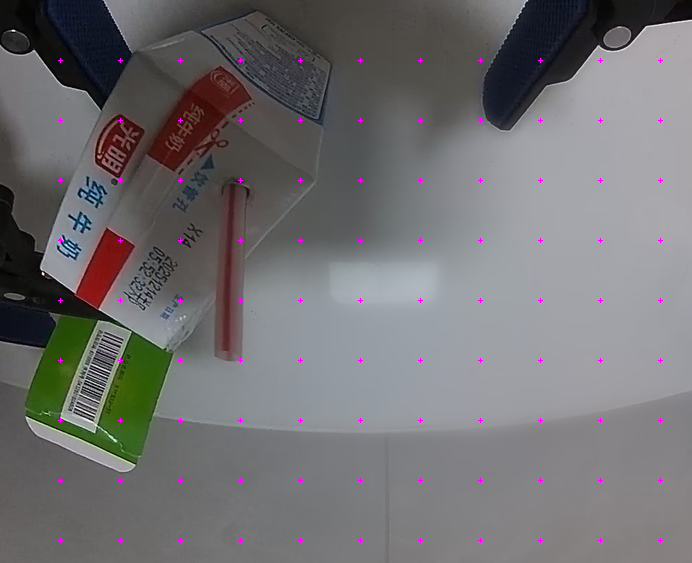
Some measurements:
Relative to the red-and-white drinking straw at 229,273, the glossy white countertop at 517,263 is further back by 13.8 cm.
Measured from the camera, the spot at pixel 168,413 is 31.1 cm away.
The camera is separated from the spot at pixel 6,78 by 14.6 cm.
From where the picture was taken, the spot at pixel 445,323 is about 23.7 cm away.
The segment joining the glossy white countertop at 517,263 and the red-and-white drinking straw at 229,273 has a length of 17.7 cm.
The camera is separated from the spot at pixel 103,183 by 7.1 cm.
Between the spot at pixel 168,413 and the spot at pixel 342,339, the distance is 17.3 cm.
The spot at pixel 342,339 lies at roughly 24.5 cm from the camera.
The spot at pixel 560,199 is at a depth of 18.6 cm.
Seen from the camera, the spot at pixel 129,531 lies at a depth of 23.0 cm.
